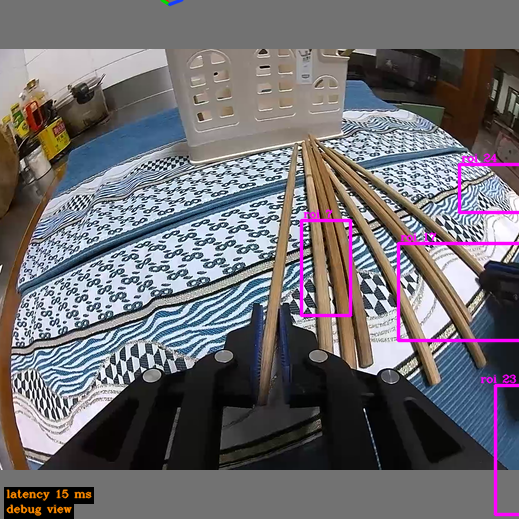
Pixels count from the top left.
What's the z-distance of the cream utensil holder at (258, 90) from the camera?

Roughly 18.1 cm.

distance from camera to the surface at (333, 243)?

Somewhere near 14.8 cm.

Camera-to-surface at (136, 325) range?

13.1 cm, roughly.

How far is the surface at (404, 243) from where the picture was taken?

Looks like 14.5 cm.

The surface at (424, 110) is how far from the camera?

Somewhere near 67.0 cm.

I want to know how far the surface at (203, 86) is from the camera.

16.7 cm, roughly.

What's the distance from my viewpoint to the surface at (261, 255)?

Maybe 15.4 cm.

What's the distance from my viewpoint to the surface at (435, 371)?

Estimated at 9.2 cm.

